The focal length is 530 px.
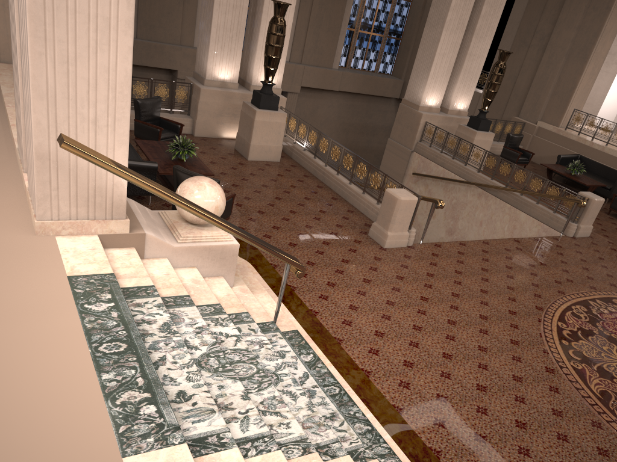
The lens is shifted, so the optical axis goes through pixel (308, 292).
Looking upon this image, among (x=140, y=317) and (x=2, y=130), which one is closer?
(x=140, y=317)

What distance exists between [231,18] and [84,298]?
8507mm

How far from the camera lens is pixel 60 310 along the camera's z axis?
3566mm

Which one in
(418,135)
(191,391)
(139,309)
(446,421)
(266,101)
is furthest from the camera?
(418,135)

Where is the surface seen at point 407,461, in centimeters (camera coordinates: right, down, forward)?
(82, 140, 439)

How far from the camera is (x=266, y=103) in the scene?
1005 cm

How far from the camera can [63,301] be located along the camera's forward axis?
3.66 m

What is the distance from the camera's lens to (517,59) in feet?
54.6

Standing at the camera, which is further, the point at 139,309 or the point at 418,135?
the point at 418,135

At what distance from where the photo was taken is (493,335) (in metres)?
6.48

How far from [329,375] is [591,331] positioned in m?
4.29

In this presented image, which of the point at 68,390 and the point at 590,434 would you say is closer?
the point at 68,390

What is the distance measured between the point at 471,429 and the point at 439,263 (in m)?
3.60

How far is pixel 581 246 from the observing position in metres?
10.2

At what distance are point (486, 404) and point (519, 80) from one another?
47.8 ft

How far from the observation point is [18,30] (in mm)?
4421

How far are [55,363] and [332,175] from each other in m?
7.48

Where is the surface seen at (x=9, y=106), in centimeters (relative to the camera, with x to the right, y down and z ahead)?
(-373, -232, 662)

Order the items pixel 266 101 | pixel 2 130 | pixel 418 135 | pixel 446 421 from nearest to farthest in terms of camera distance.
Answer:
1. pixel 446 421
2. pixel 2 130
3. pixel 266 101
4. pixel 418 135

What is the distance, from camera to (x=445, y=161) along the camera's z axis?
42.9 feet

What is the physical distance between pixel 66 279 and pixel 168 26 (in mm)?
14680

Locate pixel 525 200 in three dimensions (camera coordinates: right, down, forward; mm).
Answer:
(4605, -1937, 11253)

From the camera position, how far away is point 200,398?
3.33 meters
